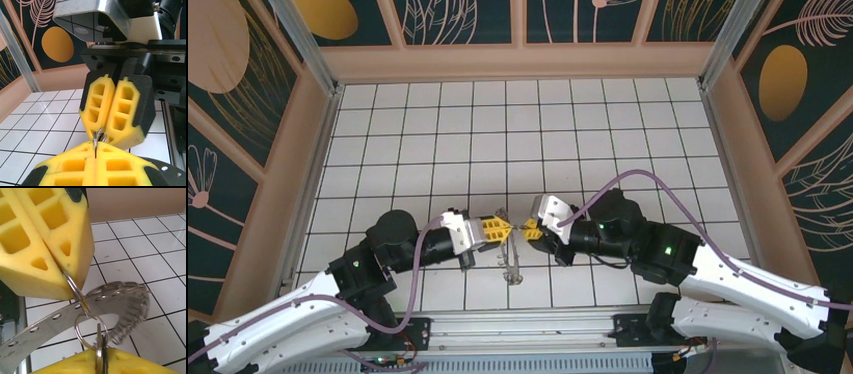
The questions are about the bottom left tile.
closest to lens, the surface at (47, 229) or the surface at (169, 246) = The surface at (47, 229)
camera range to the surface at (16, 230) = 3 inches
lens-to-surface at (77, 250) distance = 3 inches
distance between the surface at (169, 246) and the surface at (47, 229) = 23 inches
